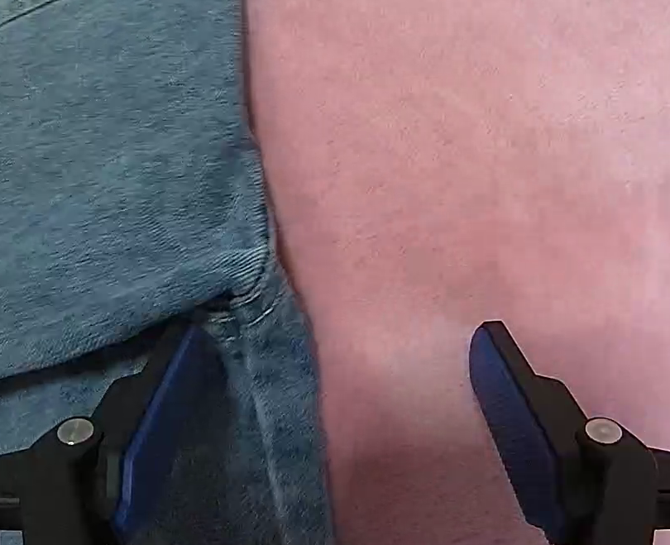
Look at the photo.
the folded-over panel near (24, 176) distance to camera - 16 cm.
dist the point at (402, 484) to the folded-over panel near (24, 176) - 16 cm.
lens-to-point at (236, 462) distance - 13 cm.
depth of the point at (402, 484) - 13 cm.
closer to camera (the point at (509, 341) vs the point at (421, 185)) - The point at (509, 341).
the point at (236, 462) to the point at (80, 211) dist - 9 cm.
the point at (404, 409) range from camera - 13 cm.
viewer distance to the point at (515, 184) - 14 cm.
